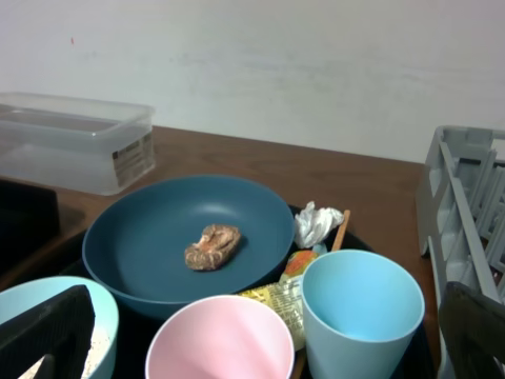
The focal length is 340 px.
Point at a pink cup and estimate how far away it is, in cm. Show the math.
Pixel: (223, 340)
Endpoints: (155, 336), (290, 336)
Size in the image = 290 - 155 = 135 px
Real size: about 7.8 cm
Depth = focal length * real size / size in the image = 340 * 7.8 / 135 = 19.6 cm
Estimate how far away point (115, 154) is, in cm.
45.5
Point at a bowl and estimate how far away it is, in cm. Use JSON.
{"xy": [18, 299], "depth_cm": 24.0}
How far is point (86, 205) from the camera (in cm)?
46.1
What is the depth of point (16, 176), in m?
0.524
